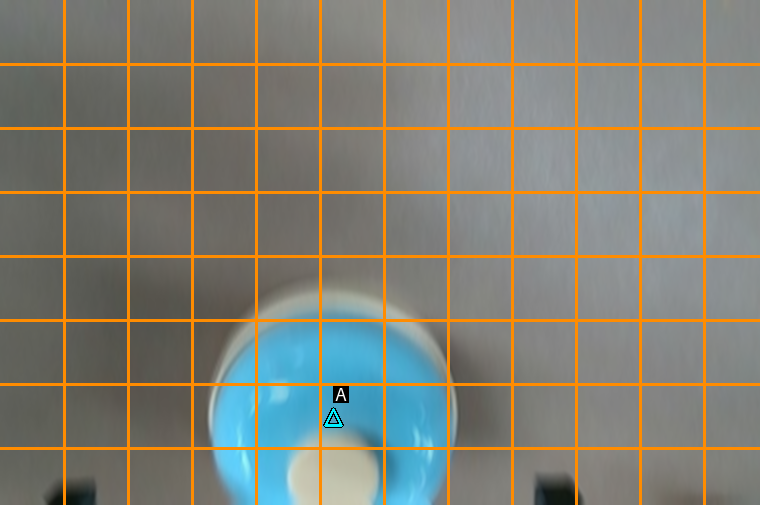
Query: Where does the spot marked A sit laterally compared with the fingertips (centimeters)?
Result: 0.4 cm to the right
